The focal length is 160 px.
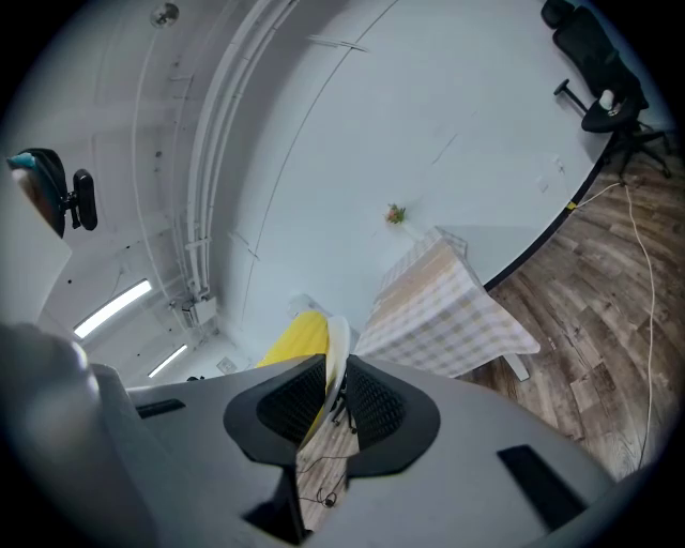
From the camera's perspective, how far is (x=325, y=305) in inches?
79.42

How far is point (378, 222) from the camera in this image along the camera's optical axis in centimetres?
128.3

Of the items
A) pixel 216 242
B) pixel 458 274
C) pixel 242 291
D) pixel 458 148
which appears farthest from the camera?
pixel 242 291

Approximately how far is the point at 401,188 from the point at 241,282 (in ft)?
9.280

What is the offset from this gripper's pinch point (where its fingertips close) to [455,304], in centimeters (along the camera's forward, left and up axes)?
(30.8, -34.8, -3.5)

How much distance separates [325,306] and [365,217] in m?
1.207

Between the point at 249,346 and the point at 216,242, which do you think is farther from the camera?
the point at 249,346

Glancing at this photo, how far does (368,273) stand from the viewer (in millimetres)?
1551

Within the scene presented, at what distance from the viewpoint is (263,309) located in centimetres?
274.7

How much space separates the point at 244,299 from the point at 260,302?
524 mm

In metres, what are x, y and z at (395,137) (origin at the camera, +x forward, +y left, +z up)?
(0.922, -0.400, 0.985)

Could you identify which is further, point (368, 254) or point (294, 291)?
point (294, 291)

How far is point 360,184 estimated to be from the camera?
3.913ft

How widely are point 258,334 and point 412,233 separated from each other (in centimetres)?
372.8

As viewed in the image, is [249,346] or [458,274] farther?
[249,346]

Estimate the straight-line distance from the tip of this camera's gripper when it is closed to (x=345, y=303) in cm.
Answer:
178.1

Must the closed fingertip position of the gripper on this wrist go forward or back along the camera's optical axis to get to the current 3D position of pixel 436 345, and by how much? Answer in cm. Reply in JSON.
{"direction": "forward", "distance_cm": 39.5}

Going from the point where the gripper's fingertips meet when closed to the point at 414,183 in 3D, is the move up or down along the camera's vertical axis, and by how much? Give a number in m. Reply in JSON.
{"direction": "up", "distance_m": 0.720}

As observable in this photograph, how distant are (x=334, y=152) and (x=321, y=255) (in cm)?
97.0

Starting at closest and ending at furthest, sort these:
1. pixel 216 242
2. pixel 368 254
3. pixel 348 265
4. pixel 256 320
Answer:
pixel 368 254
pixel 348 265
pixel 216 242
pixel 256 320

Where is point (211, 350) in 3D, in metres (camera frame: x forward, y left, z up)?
(4.242, 4.240, -2.510)

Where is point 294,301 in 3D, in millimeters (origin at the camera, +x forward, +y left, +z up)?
(1986, 564, -335)

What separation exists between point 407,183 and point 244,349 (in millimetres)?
5856

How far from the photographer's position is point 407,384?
6.8 centimetres

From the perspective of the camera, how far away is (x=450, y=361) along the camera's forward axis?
507mm

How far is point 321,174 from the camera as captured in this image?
1.271 meters

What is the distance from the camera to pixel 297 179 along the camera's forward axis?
1376 millimetres
